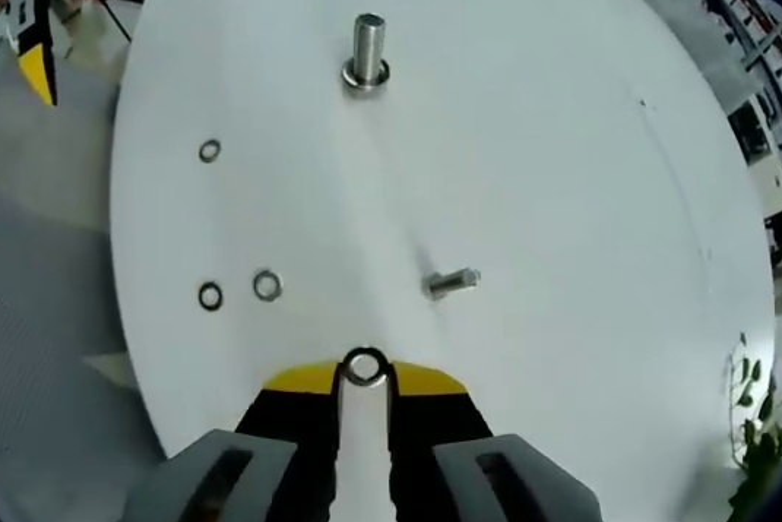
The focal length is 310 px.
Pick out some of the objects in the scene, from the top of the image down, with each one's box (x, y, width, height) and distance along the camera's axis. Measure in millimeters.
silver metal bolt: [342, 13, 48, 79]; 194 mm
silver metal bolt: [424, 268, 57, 32]; 169 mm

